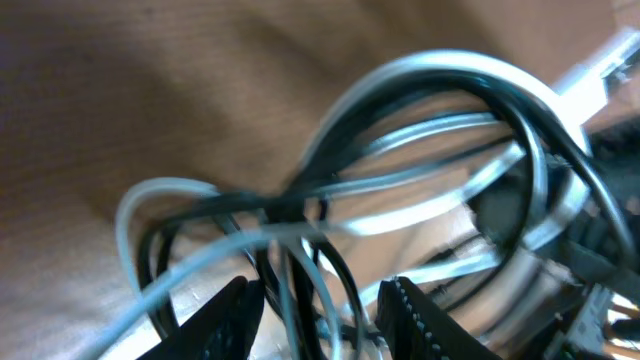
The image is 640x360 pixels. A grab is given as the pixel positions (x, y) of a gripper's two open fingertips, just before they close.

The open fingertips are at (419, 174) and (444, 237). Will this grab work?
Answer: Yes

